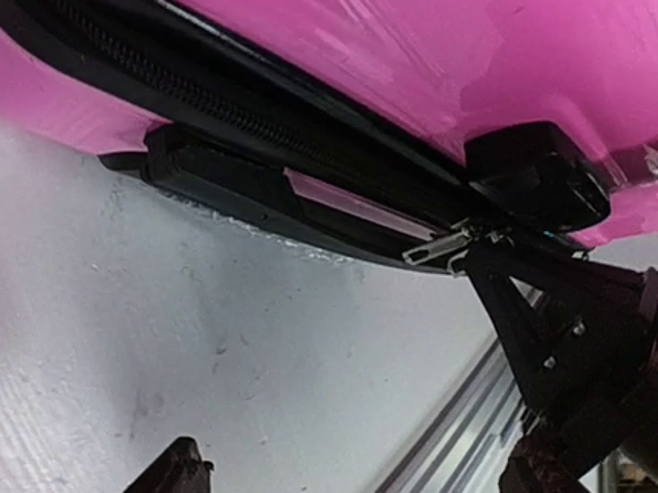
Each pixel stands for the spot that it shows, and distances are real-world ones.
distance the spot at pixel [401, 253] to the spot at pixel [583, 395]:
93 mm.
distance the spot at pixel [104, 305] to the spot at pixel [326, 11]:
168 mm.
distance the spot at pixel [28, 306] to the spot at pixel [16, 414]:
43 mm.
